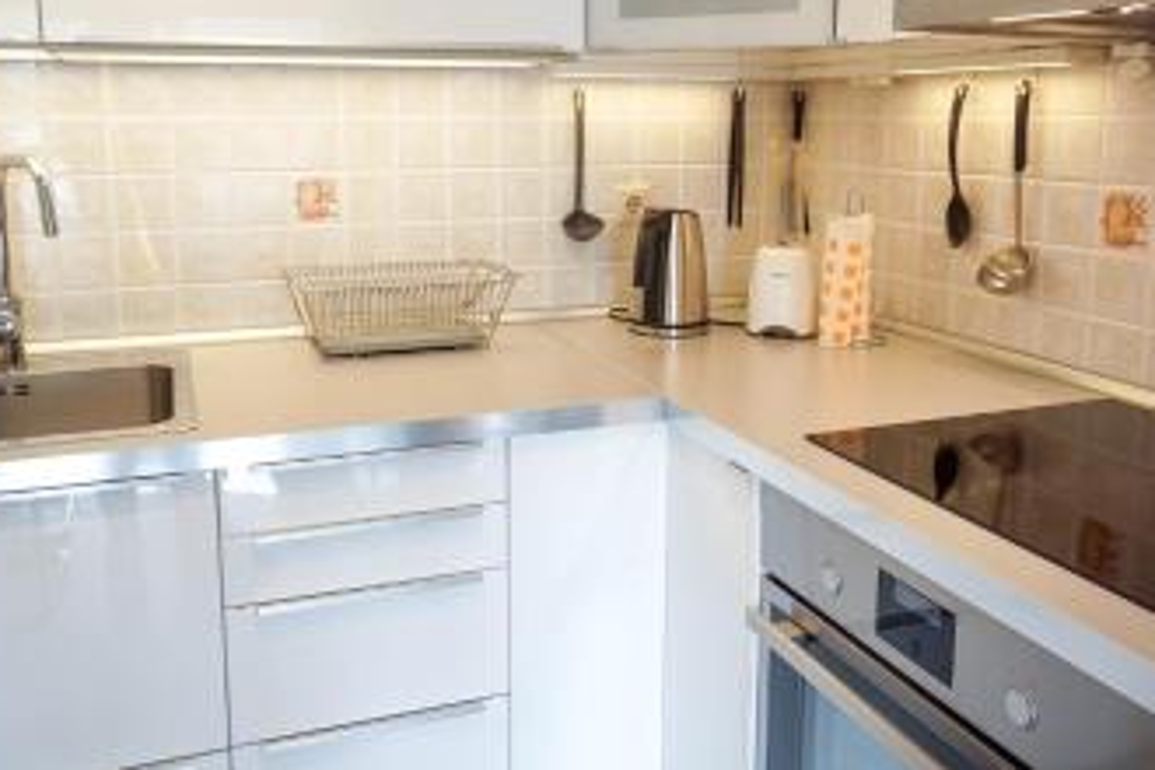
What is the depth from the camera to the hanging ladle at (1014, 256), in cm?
165.4
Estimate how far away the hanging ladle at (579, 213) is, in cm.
205.1
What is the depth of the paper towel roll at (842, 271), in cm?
182.1
